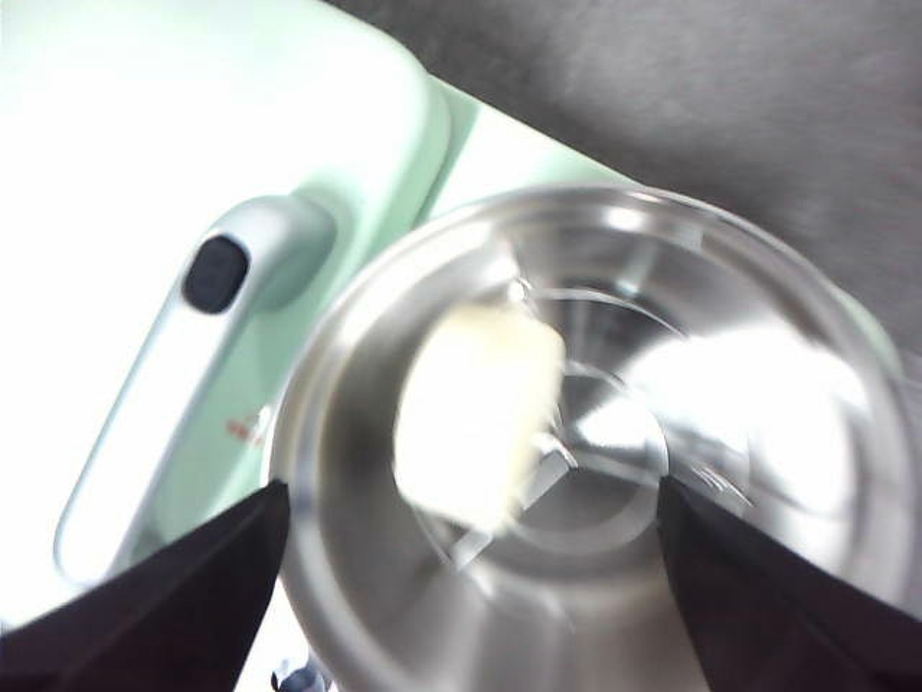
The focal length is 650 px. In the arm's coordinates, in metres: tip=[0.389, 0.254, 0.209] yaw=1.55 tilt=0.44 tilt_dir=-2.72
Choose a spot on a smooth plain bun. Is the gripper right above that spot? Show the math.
Smooth plain bun: pixel (476, 411)
Where the gripper would land: (515, 456)
Offset right in the image ≈ -0.010 m
Offset up in the image ≈ 0.013 m
Image right, in the arm's axes = (cos(yaw), sin(yaw)) = (cos(1.55), sin(1.55)) = (0.021, 1.000)
Image up, in the arm's axes = (-sin(yaw), cos(yaw)) = (-1.000, 0.021)
Move = offset right × image right + offset up × image up = -0.010 × (0.021, 1.000) + 0.013 × (-1.000, 0.021) = (-0.013, -0.010) m
Target = tip + move = (0.389, 0.254) + (-0.013, -0.010) = (0.376, 0.244) m
Length of the move = √((-0.013)² + (-0.010)²) = 0.016 m
Lined up (within 0.02 m)? 0.016 < 0.02, so yes
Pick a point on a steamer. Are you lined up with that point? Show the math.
Steamer: pixel (576, 449)
Where the gripper would land: (515, 456)
Offset right in the image ≈ 0.016 m
Offset up in the image ≈ -0.001 m
Image right, in the arm's axes = (cos(yaw), sin(yaw)) = (cos(1.55), sin(1.55)) = (0.021, 1.000)
Image up, in the arm's axes = (-sin(yaw), cos(yaw)) = (-1.000, 0.021)
Move = offset right × image right + offset up × image up = 0.016 × (0.021, 1.000) + (-0.001) × (-1.000, 0.021) = (0.001, 0.016) m
Target = tip + move = (0.389, 0.254) + (0.001, 0.016) = (0.390, 0.270) m
Length of the move = √(0.001² + 0.016²) = 0.016 m
Lined up (within 0.02 m)? 0.016 < 0.02, so yes
